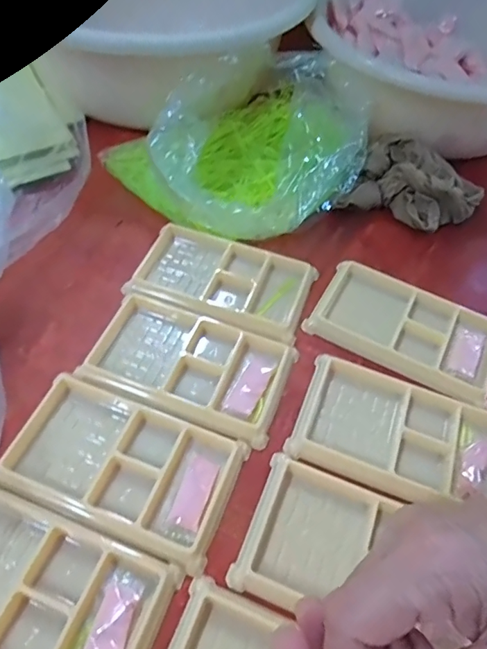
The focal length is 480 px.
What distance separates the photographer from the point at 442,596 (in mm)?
156

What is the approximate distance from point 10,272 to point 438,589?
1.172 feet

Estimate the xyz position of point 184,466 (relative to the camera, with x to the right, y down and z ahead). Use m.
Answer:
(-0.036, 0.087, 0.292)

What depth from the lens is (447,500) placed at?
0.281 meters

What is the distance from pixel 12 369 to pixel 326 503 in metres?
0.228

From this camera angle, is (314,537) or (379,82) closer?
(314,537)

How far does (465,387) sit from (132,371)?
0.759 feet

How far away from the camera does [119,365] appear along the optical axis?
0.337 metres

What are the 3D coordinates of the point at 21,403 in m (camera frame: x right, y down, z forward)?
(-0.144, 0.051, 0.310)

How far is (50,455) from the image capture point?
30.2 cm

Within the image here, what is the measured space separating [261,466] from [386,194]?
272mm

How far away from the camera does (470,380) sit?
337 mm

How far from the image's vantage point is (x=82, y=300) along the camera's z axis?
14.65 inches

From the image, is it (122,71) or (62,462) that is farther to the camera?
(122,71)

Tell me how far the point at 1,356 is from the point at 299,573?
0.243 meters

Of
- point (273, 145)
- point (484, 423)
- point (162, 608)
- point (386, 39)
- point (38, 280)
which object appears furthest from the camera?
point (386, 39)

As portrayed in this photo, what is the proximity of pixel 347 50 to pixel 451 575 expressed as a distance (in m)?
0.438

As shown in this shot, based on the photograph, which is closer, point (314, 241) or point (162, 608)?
point (162, 608)

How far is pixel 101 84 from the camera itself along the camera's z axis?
46.5 cm

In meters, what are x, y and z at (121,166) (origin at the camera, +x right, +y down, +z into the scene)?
(-0.114, -0.148, 0.444)

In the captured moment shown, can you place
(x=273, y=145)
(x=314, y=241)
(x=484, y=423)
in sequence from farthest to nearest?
(x=273, y=145) > (x=314, y=241) > (x=484, y=423)

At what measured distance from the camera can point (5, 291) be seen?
1.206 ft

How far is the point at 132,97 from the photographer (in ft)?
1.545
